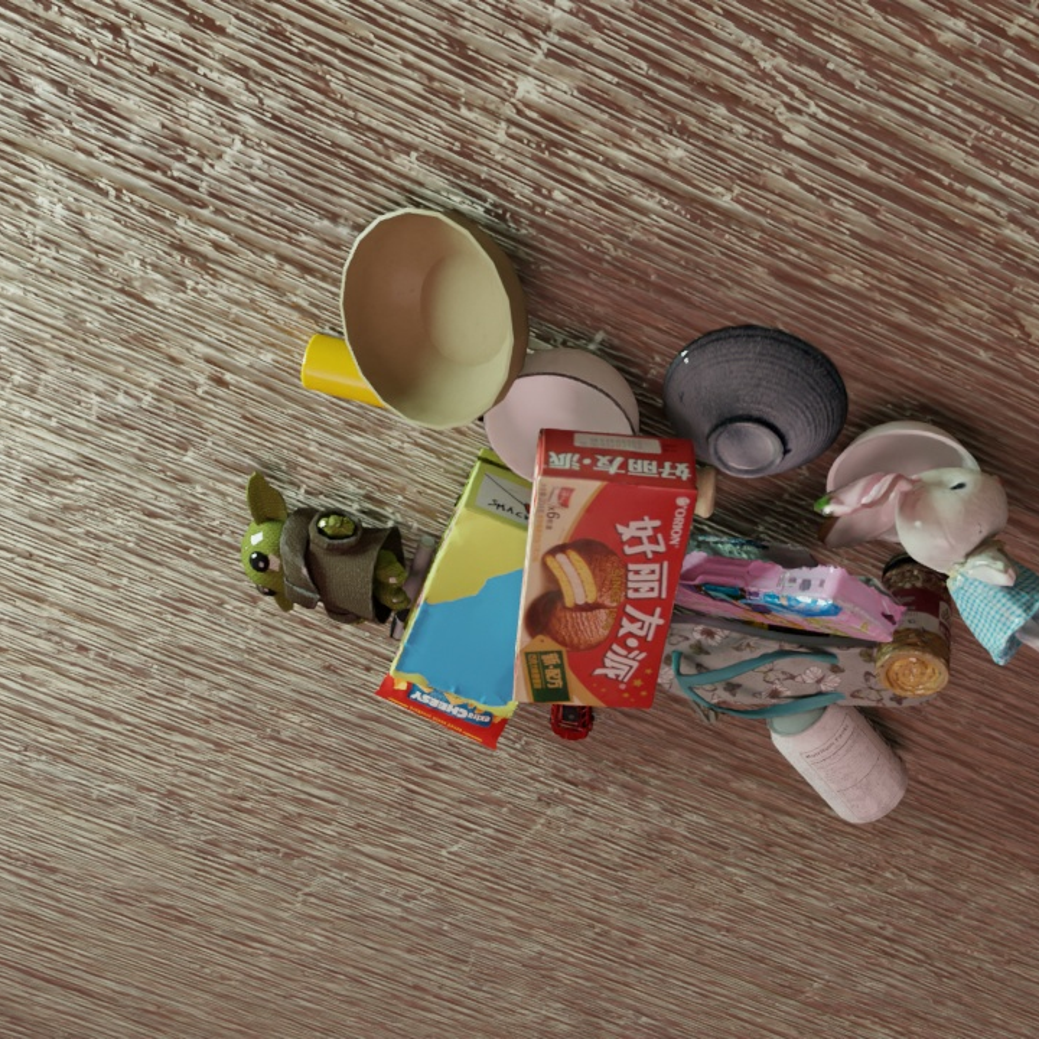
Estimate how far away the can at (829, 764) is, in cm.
118.6
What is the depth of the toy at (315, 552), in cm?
114.6
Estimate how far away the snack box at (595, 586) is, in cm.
99.3
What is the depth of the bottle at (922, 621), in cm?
103.2
